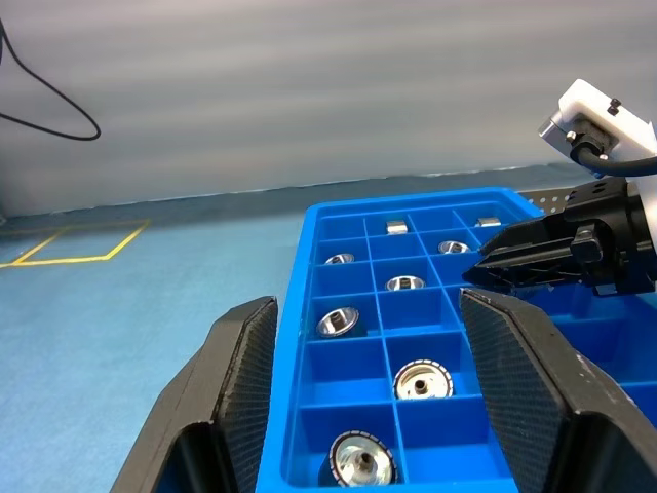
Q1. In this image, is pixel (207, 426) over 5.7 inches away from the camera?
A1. no

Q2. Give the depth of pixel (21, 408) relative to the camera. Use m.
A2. around 0.310 metres

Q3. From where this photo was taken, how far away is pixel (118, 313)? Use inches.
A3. around 16.4 inches

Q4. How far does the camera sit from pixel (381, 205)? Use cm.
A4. around 45.7 centimetres

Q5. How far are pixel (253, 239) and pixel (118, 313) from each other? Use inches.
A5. around 7.9 inches

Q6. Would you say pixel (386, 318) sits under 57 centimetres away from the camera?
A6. yes

